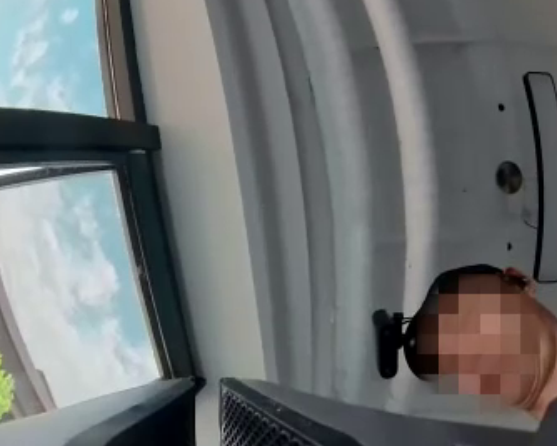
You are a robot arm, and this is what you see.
Ranking the spot at pixel column 317, row 339 and the spot at pixel column 239, row 309 by distance from the camera, which comes out farther?
the spot at pixel column 317, row 339
Ranking the spot at pixel column 87, row 177 and the spot at pixel column 159, row 294 by distance from the camera, which comes out farther?
the spot at pixel column 159, row 294
Ranking the spot at pixel column 50, row 171 and the spot at pixel column 160, row 146 by distance from the camera, which comes out farther?
the spot at pixel column 160, row 146
Estimate how far from the lens the spot at pixel column 240, row 304 is. (Unit: mm)
640 millimetres
how far away is the spot at pixel column 50, row 171 from the spot at pixel column 159, row 294
(Unit: mm)
450 millimetres
